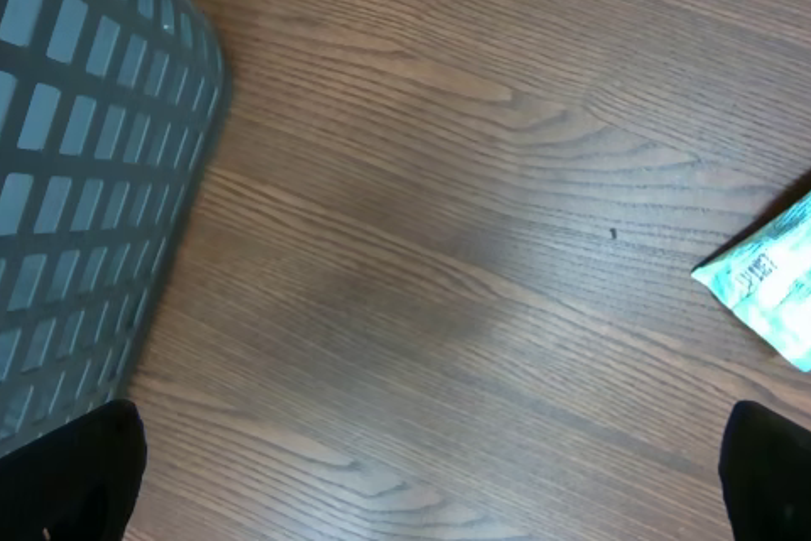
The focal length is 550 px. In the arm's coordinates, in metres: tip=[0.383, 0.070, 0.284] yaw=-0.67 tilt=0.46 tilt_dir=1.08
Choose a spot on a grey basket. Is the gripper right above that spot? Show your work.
Grey basket: pixel (54, 75)
Spot straight below the gripper: (456, 284)
Offset right in the image ≈ -0.158 m
Offset up in the image ≈ 0.097 m
Image right, in the arm's axes = (cos(yaw), sin(yaw)) = (cos(-0.67), sin(-0.67)) = (0.784, -0.621)
Image up, in the arm's axes = (-sin(yaw), cos(yaw)) = (0.621, 0.784)
Move = offset right × image right + offset up × image up = -0.158 × (0.784, -0.621) + 0.097 × (0.621, 0.784) = (-0.064, 0.174) m
Goal = tip + move = (0.383, 0.070) + (-0.064, 0.174) = (0.319, 0.244) m
Distance to move = √((-0.064)² + 0.174²) = 0.185 m
Lined up (within 0.02 m)? 0.185 ≥ 0.02, so no
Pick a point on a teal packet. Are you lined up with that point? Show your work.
Teal packet: pixel (786, 278)
Spot straight below the gripper: (456, 284)
Offset right in the image ≈ 0.206 m
Offset up in the image ≈ 0.011 m
Image right, in the arm's axes = (cos(yaw), sin(yaw)) = (cos(-0.67), sin(-0.67)) = (0.784, -0.621)
Image up, in the arm's axes = (-sin(yaw), cos(yaw)) = (0.621, 0.784)
Move = offset right × image right + offset up × image up = 0.206 × (0.784, -0.621) + 0.011 × (0.621, 0.784) = (0.168, -0.119) m
Goal = tip + move = (0.383, 0.070) + (0.168, -0.119) = (0.551, -0.049) m
Distance to move = √(0.168² + (-0.119)²) = 0.206 m
Lined up (within 0.02 m)? 0.206 ≥ 0.02, so no
